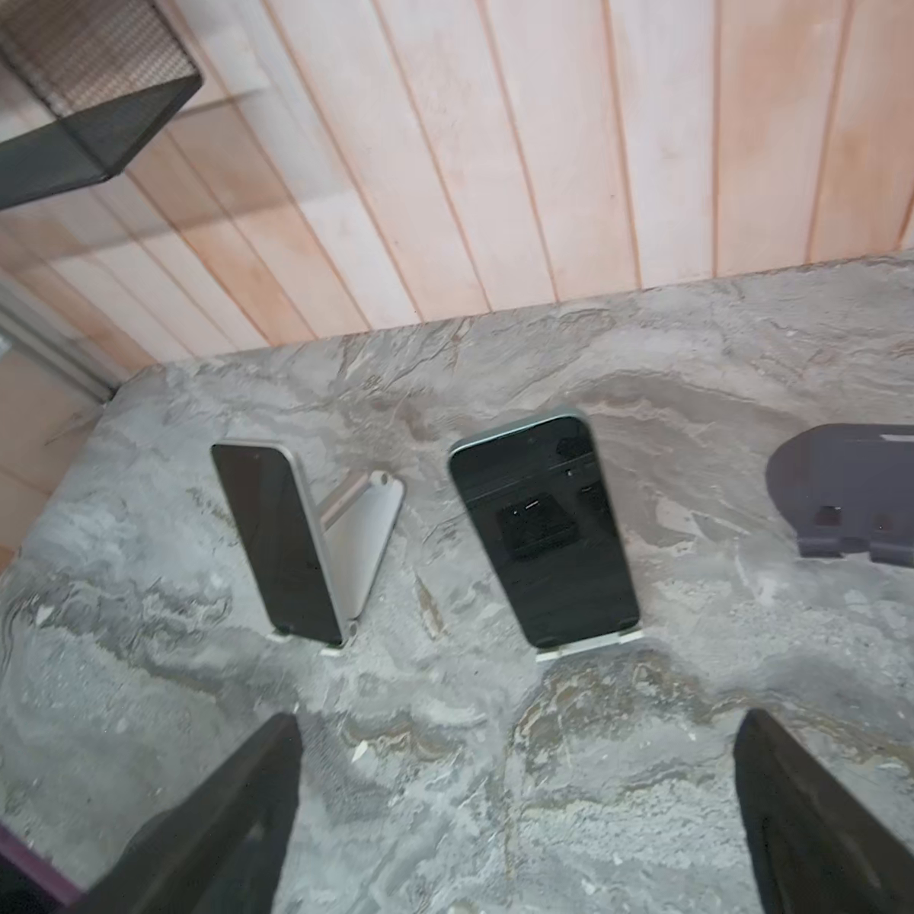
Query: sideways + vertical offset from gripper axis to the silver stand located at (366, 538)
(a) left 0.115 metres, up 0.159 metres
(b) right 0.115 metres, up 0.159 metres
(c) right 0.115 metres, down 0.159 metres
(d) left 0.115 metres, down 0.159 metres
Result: (d) left 0.115 metres, down 0.159 metres
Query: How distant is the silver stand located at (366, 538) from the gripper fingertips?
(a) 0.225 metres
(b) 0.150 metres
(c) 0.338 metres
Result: (c) 0.338 metres
